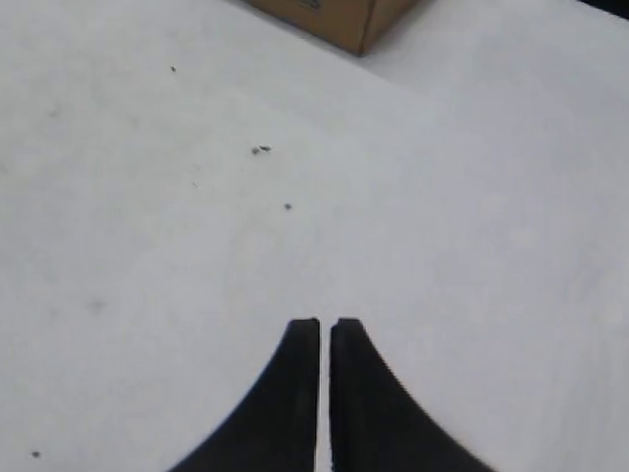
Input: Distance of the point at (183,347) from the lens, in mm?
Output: Approximately 247 mm
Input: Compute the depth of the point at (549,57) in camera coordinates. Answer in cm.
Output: Approximately 43.4 cm
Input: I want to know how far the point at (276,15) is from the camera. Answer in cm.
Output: Approximately 40.6 cm
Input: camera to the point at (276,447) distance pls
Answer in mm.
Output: Approximately 77 mm
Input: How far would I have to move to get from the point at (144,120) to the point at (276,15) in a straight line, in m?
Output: Approximately 0.142 m
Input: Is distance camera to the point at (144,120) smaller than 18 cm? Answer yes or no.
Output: No
